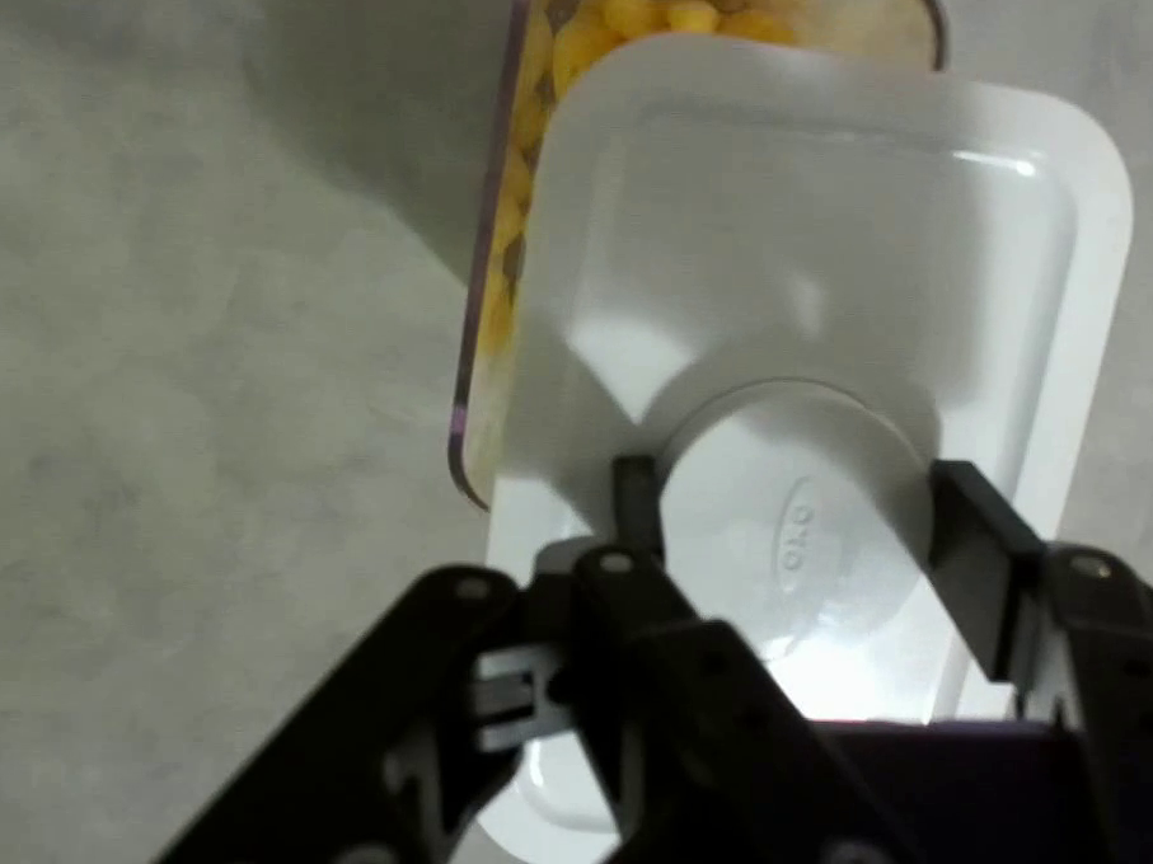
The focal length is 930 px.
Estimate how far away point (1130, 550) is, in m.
0.437
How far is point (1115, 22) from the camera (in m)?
0.358
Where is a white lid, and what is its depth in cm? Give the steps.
Position in the image: (830, 230)
Opposite edges: (517, 321), (1081, 438)
Span in the image = √((1081 - 517)² + (438 - 321)²) = 576 px
Real span ≈ 11.6 cm
Depth = focal length × real span / span in the image = 930 × 11.6 / 576 = 18.7 cm
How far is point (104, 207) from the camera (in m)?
0.369
